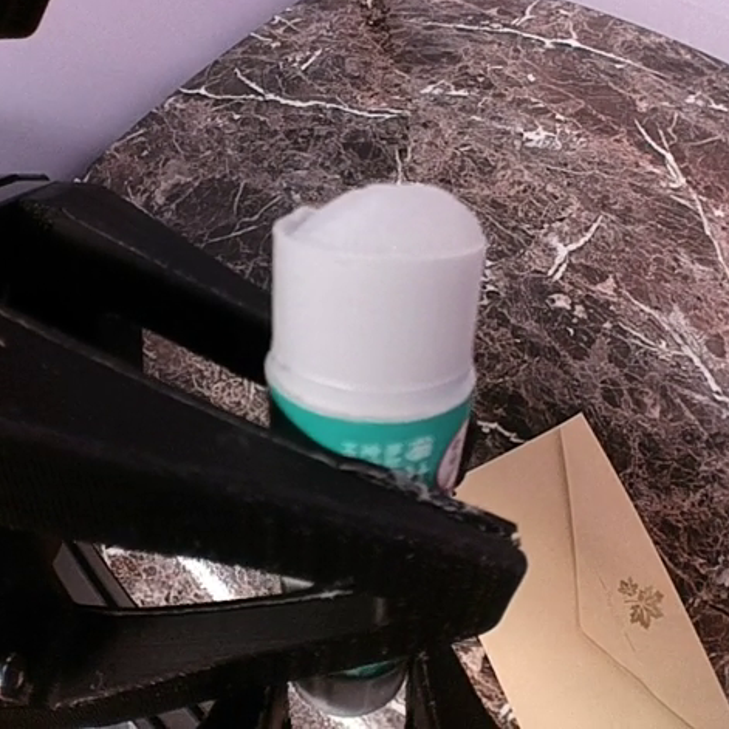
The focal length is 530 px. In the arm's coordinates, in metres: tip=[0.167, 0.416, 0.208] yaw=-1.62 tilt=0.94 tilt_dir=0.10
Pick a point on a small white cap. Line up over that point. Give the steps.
Small white cap: at (378, 271)
Where the gripper would land: (346, 628)
Offset right in the picture ≈ 0.017 m
Offset up in the picture ≈ 0.033 m
Picture right, in the arm's axes = (cos(yaw), sin(yaw)) = (cos(-1.62), sin(-1.62)) = (-0.049, -0.999)
Picture up, in the arm's axes = (-sin(yaw), cos(yaw)) = (0.999, -0.049)
Move = offset right * picture right + offset up * picture up = 0.017 * (-0.049, -0.999) + 0.033 * (0.999, -0.049) = (0.032, -0.019) m
Target = tip + move = (0.167, 0.416) + (0.032, -0.019) = (0.199, 0.397) m
Length of the move = sqrt(0.032^2 + (-0.019)^2) = 0.037 m
Lined up before moving (within 0.02 m)? 0.037 >= 0.02, so no
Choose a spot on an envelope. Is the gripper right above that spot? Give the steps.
Envelope: at (595, 647)
Where the gripper would land: (346, 628)
Offset right in the picture ≈ 0.094 m
Offset up in the picture ≈ -0.025 m
Picture right, in the arm's axes = (cos(yaw), sin(yaw)) = (cos(-1.62), sin(-1.62)) = (-0.049, -0.999)
Picture up, in the arm's axes = (-sin(yaw), cos(yaw)) = (0.999, -0.049)
Move = offset right * picture right + offset up * picture up = 0.094 * (-0.049, -0.999) + (-0.025) * (0.999, -0.049) = (-0.030, -0.093) m
Target = tip + move = (0.167, 0.416) + (-0.030, -0.093) = (0.137, 0.323) m
Length of the move = sqrt((-0.030)^2 + (-0.093)^2) = 0.098 m
Lined up (within 0.02 m)? 0.098 >= 0.02, so no
